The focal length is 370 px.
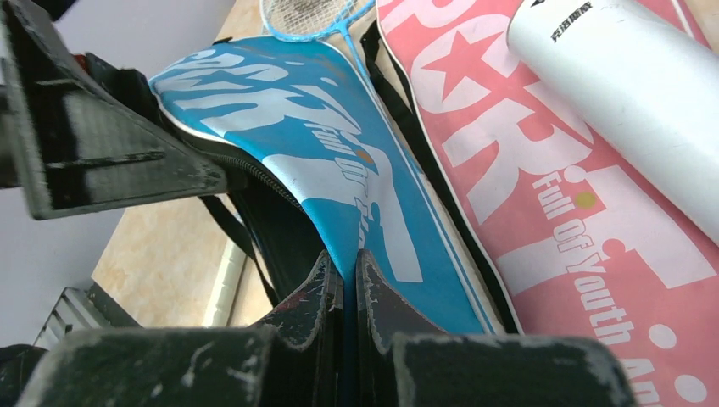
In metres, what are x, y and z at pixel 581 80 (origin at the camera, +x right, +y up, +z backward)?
(0.133, 0.076, -0.218)

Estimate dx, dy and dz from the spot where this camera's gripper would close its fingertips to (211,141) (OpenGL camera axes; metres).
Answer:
(-0.070, 0.053, -0.034)

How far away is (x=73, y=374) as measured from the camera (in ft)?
0.101

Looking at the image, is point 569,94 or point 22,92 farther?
point 569,94

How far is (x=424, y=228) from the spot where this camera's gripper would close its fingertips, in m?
0.070

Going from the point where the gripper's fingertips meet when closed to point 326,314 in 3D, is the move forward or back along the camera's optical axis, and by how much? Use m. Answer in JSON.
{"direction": "back", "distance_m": 0.063}

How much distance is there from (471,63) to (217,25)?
659mm

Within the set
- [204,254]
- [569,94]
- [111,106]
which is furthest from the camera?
[204,254]

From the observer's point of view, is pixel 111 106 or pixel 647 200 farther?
pixel 647 200

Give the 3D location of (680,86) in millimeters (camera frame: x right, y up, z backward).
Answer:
(161, 60, -182)

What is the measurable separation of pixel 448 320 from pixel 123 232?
2.084 ft

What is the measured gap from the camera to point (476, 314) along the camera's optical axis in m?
0.184

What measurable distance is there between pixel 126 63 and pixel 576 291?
30.45 inches

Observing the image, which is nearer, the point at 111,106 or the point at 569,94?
the point at 111,106

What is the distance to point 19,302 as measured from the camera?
0.609 meters

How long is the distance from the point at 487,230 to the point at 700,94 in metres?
0.135

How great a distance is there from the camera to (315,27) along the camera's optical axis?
21.12 inches

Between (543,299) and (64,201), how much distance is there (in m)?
0.271

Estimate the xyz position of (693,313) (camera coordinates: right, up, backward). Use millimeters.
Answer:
(174, -56, -189)

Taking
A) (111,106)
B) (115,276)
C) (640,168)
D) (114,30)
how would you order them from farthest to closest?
(114,30), (115,276), (640,168), (111,106)

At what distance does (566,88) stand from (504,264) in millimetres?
120

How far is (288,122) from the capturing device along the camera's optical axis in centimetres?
19.6

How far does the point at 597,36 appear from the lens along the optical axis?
21.0cm

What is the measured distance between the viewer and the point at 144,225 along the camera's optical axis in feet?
1.932

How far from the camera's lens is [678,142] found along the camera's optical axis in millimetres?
182

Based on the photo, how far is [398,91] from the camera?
395mm

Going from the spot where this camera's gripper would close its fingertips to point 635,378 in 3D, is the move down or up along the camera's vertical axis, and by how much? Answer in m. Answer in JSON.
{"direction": "down", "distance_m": 0.070}
